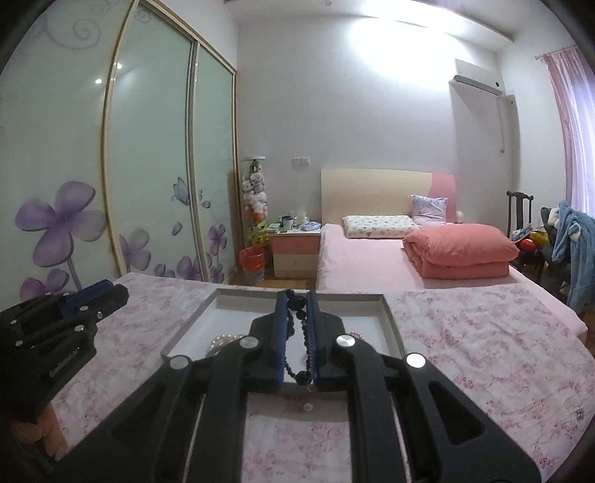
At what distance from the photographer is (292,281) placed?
7.008 ft

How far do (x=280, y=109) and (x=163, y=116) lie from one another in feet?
4.348

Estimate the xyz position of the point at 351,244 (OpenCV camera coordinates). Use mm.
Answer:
(427, 14, 1725)

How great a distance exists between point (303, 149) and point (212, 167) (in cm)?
92.7

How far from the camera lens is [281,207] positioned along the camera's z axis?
7.802 feet

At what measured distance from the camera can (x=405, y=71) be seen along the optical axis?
1.763 metres

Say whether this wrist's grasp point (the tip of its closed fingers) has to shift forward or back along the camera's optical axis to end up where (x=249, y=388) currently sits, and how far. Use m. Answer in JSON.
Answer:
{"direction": "back", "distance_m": 0.066}

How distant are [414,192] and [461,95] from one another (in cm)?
145.0

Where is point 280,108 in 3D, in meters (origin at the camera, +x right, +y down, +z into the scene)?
(-0.169, -1.397, 2.086)

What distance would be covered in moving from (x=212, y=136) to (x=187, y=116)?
394 millimetres

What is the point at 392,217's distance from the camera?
79.18 inches

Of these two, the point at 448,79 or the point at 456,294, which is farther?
the point at 448,79

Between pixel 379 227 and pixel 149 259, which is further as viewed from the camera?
pixel 379 227

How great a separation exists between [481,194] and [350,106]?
1.822 m

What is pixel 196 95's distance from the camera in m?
1.384

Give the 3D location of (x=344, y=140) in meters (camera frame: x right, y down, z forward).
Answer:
(0.487, -1.024, 2.105)

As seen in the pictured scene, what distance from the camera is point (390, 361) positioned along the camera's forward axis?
2.69 inches

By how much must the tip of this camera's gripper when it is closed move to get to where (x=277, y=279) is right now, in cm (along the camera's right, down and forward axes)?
(-18.6, 32.2, 205.6)

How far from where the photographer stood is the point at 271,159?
225.3cm

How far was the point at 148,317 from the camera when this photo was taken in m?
0.377

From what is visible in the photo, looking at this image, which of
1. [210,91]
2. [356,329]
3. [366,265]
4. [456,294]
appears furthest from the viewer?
[210,91]

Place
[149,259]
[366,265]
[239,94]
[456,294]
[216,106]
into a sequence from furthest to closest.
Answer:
[239,94] → [216,106] → [366,265] → [149,259] → [456,294]

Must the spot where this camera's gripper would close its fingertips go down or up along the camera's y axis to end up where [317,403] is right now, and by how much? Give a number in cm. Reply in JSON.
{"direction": "down", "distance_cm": 15.2}

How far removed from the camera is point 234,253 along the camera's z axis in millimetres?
2306

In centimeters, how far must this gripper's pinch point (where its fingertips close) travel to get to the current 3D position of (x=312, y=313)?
3.2

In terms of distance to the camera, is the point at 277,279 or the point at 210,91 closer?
the point at 210,91

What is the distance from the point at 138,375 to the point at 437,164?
2694 mm
